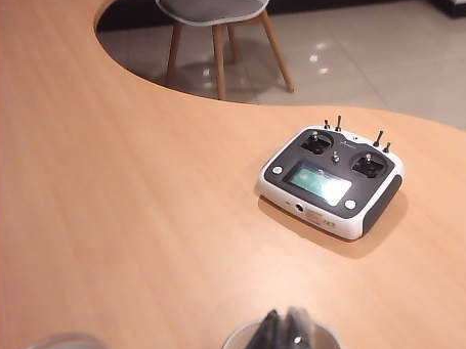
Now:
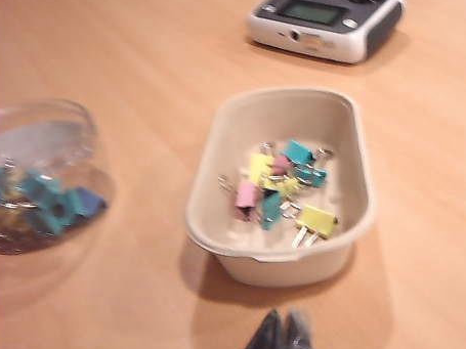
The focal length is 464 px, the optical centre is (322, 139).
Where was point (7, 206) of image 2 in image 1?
out of view
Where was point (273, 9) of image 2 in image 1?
[282, 173]
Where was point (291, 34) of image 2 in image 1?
[296, 205]
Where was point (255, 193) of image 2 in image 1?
out of view
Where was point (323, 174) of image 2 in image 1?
out of view
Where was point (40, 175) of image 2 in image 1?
out of view
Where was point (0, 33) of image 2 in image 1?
[31, 158]
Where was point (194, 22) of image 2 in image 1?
[210, 155]
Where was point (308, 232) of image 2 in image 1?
out of view
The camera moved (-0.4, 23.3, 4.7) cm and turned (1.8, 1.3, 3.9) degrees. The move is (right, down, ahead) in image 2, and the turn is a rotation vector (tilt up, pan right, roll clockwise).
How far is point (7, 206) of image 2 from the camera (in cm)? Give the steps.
Same point in image 1: out of view, so can't triangulate
Estimated depth ~ 30.8 cm
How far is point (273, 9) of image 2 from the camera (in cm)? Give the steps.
Same point in image 1: (282, 173)
Lens distortion: small
Without the rotation = (282, 173) rotated by (-1.8, -1.3, -3.9) degrees = (274, 191)
Shift in y = 191 - 9 = 182 px
Pixels from centre = 191 - 139 = 52 px
Depth = (focal length * move down - pixels from centre * move ahead) / shift = (464 * 23.3 - 52 * 4.7) / 182 = (10811.2 - 244.4) / 182 = 10566.8 / 182 = 58.1 cm
